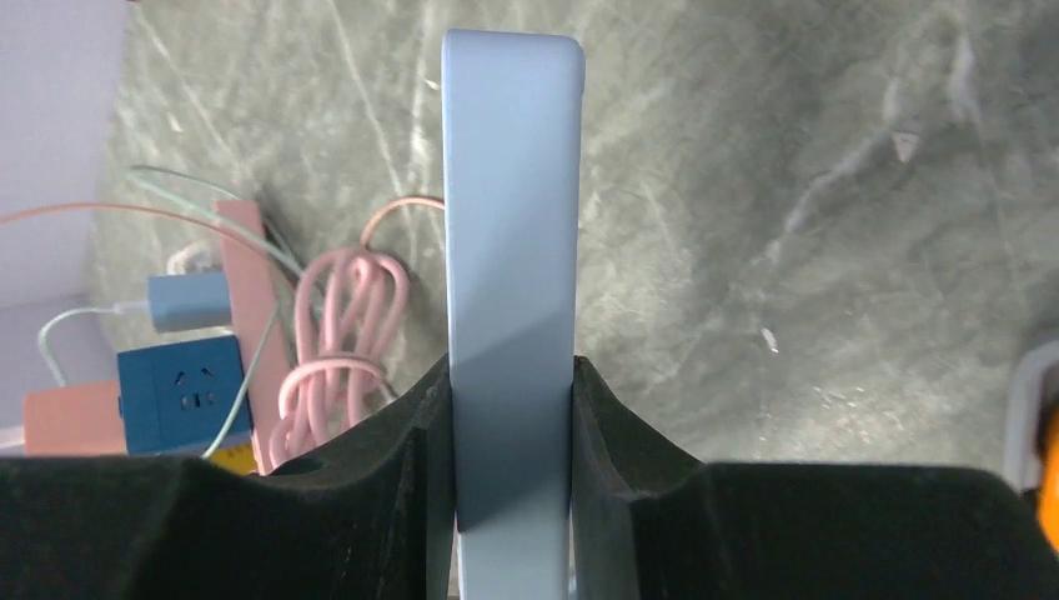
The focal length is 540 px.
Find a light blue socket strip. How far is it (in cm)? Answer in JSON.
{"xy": [512, 74], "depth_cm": 10.0}
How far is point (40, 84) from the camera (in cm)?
45.4
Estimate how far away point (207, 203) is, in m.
0.436
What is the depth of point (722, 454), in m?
0.216
